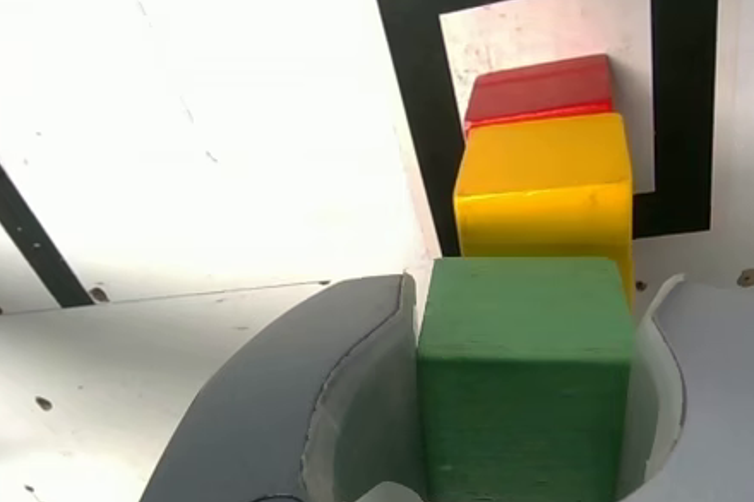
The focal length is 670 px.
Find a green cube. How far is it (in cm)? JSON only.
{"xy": [502, 360], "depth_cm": 11.2}
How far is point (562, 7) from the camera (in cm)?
19.7
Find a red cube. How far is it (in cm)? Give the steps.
Position in the image: (566, 86)
Edge pixels: (468, 104), (610, 82)
Size in pixels = sqrt((610 - 468)^2 + (104 - 82)^2) = 144 px
Physical size: about 4.0 cm
Distance from the camera = focal length * physical size / size in pixels = 670 * 4.0 / 144 = 18.6 cm
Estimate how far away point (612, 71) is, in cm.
20.7
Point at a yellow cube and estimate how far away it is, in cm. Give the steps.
Position in the image: (544, 189)
Edge pixels: (456, 210), (631, 207)
Size in pixels = sqrt((631 - 456)^2 + (210 - 207)^2) = 175 px
Physical size: about 3.9 cm
Distance from the camera = focal length * physical size / size in pixels = 670 * 3.9 / 175 = 14.9 cm
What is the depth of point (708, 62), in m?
0.200
